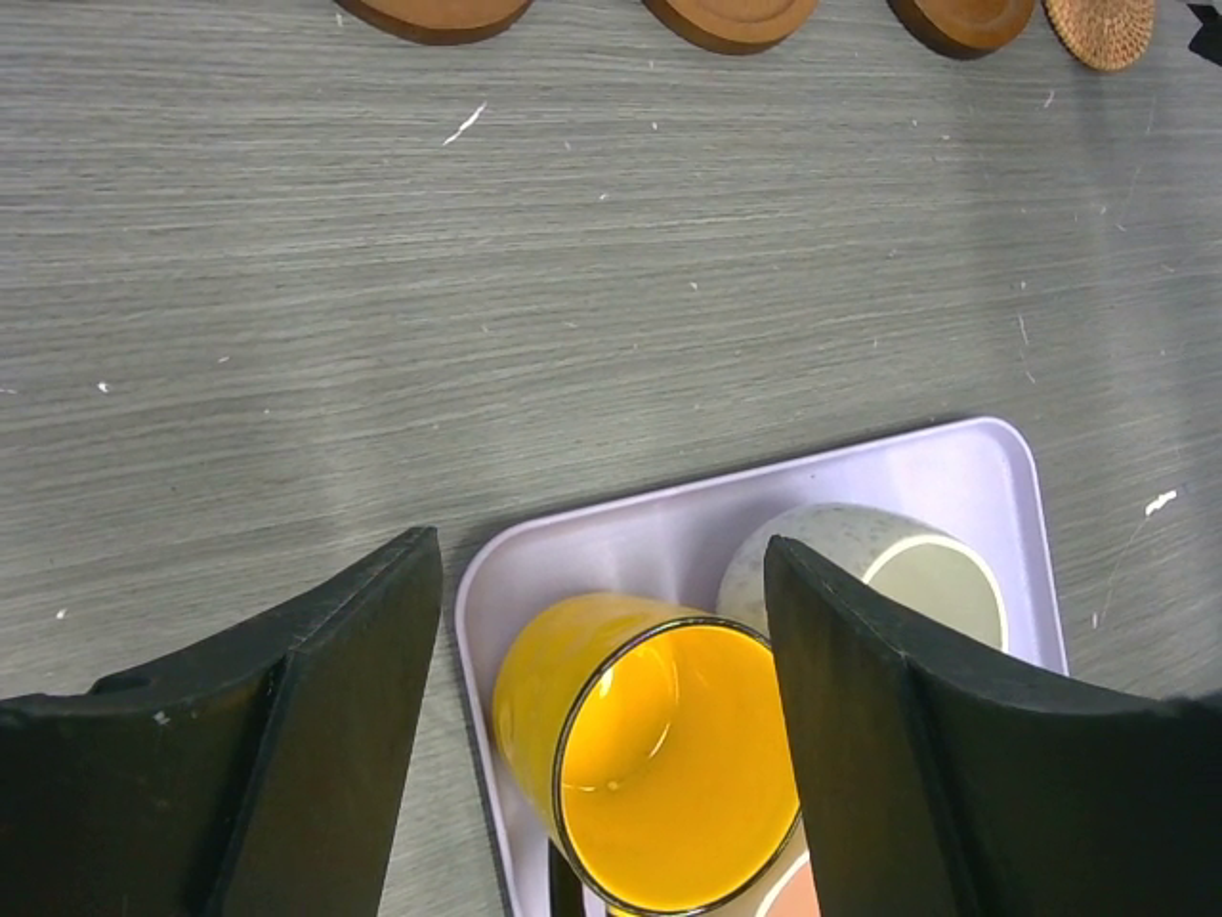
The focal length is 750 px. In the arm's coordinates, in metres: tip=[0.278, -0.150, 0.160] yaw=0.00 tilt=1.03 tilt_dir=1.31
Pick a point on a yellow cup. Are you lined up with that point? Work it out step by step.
Yellow cup: at (659, 755)
Where the gripper would land if lowered vertically: (451, 538)
Gap right in the image ≈ 0.079 m
Gap up in the image ≈ -0.082 m
Image right, in the arm's axes = (cos(yaw), sin(yaw)) = (cos(0.00), sin(0.00)) = (1.000, 0.000)
Image up, in the arm's axes = (-sin(yaw), cos(yaw)) = (0.000, 1.000)
Move = gap right × image right + gap up × image up = 0.079 × (1.000, 0.000) + (-0.082) × (0.000, 1.000) = (0.079, -0.082) m
New position = tip + move = (0.278, -0.150) + (0.079, -0.082) = (0.357, -0.232) m
Distance to move = √(0.079² + (-0.082)²) = 0.114 m
Lined up (within 0.02 m)? 0.114 ≥ 0.02, so no
